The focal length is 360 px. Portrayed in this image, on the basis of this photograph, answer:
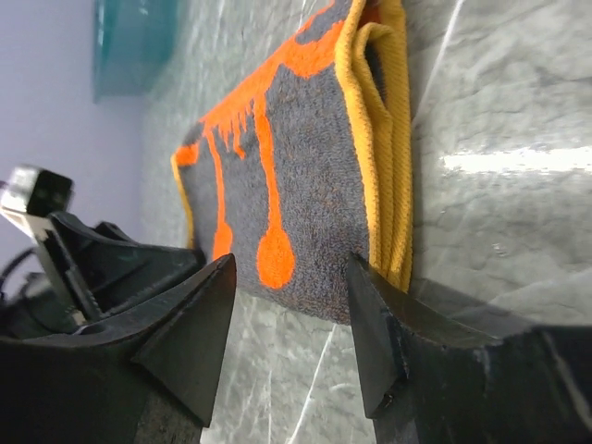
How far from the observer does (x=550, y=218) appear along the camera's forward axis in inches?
3.64

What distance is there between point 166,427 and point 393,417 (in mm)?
49

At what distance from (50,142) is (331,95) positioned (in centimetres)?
71.5

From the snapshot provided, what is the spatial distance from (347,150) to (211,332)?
0.258ft

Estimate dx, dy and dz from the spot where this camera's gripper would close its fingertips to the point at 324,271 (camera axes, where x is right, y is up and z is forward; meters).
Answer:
(0.014, -0.003, 0.005)

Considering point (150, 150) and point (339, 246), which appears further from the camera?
point (150, 150)

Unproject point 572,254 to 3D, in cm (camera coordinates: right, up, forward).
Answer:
(6.6, -0.9, 8.8)

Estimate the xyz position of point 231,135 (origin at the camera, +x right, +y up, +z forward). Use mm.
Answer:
(-45, 53, 228)

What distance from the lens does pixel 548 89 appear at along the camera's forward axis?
9.3 cm

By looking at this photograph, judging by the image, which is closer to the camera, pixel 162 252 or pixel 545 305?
pixel 545 305

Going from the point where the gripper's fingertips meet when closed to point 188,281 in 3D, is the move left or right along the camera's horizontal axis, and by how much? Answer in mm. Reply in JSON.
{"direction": "left", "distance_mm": 30}

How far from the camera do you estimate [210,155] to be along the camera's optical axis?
0.889 ft

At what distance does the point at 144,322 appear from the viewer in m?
0.080

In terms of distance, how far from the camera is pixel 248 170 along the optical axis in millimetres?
213

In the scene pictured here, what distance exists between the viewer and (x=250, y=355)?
0.255 metres

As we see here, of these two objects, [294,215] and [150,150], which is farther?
[150,150]

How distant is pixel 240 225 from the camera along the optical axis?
0.746 feet

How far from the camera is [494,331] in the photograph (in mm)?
105

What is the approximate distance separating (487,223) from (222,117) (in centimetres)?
18.7

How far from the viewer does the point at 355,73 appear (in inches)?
4.93

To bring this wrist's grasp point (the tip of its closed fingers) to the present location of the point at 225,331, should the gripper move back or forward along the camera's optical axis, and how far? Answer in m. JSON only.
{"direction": "back", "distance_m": 0.020}

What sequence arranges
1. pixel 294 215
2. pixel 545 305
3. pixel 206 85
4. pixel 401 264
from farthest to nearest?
pixel 206 85 → pixel 294 215 → pixel 401 264 → pixel 545 305

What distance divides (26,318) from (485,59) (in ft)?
1.164

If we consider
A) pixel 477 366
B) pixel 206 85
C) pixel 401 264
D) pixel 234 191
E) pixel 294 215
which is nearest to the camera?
pixel 477 366

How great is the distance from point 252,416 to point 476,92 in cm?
24.2

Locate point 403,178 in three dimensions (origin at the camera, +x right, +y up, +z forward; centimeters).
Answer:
(3.5, 1.5, 12.7)

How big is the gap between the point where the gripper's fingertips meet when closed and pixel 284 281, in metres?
0.032
